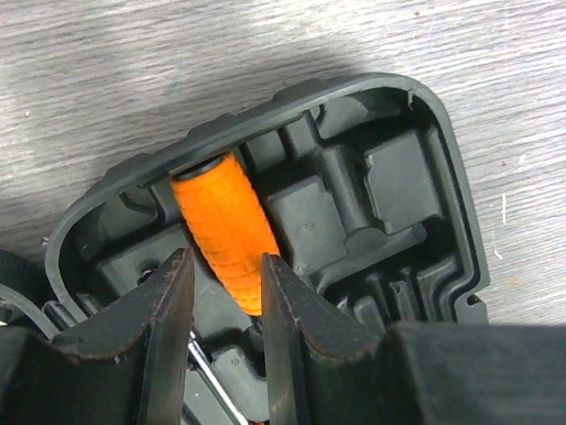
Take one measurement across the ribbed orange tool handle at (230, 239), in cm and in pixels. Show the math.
True size ~ 2.6 cm
Opposite edges: (203, 253), (268, 221)
Size in the image = sqrt((268 - 203)**2 + (253 - 221)**2) = 72 px
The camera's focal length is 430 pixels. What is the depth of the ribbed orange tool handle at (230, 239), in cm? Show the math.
Depth = focal length * true size / size in the image = 430 * 2.6 / 72 = 15.5 cm
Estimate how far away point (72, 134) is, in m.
0.154
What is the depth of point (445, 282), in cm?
18.0
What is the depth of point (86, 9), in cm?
13.8
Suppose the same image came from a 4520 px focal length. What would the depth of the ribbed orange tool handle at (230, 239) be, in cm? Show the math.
Depth = focal length * true size / size in the image = 4520 * 2.6 / 72 = 163.2 cm
